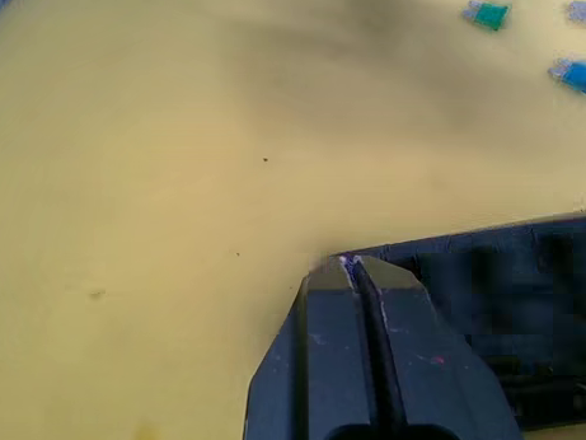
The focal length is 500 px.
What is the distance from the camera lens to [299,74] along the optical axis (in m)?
0.188

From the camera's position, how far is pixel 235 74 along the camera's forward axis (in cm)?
18.4

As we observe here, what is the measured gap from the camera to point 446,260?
0.119 meters

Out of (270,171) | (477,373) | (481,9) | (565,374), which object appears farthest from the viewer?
(481,9)

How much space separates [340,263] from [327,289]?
0.063 ft

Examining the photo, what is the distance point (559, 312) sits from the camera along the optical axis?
0.108 metres

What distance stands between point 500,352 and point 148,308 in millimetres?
83

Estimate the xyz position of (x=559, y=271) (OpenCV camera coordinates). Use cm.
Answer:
(6.2, 1.2, 11.3)

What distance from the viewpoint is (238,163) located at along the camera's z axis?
156 mm

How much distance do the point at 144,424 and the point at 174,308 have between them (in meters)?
0.028

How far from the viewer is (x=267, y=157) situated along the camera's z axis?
0.521 feet

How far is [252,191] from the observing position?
14.9 centimetres

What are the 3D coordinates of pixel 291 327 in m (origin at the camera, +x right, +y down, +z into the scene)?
(0.000, 0.016, 0.076)

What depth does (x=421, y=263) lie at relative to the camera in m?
0.119

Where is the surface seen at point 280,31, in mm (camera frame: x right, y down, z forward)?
(-5, -76, 204)

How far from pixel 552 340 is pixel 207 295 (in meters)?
0.081

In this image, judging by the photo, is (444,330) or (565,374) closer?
(444,330)

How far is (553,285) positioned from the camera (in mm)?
111

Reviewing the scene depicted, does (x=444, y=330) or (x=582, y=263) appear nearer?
(x=444, y=330)

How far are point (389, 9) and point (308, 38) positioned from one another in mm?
46

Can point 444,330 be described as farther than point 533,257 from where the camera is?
No

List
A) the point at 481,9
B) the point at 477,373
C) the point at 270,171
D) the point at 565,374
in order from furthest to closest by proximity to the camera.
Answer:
the point at 481,9 → the point at 270,171 → the point at 565,374 → the point at 477,373
